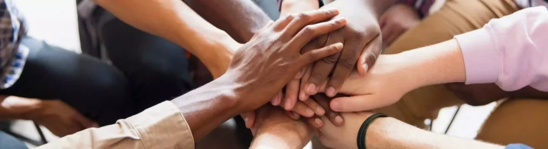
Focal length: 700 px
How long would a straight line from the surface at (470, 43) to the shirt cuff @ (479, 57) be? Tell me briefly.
~0.03 metres

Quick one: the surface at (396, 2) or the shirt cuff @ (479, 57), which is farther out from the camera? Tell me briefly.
I think the surface at (396, 2).

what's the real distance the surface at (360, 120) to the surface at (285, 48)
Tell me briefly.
Roughly 0.19 metres in a straight line.

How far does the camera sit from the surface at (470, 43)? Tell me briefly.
Estimated at 1.25 metres.

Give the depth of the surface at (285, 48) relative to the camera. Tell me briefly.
It's about 1.27 metres away.

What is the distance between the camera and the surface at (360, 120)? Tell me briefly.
Looks like 1.27 metres.

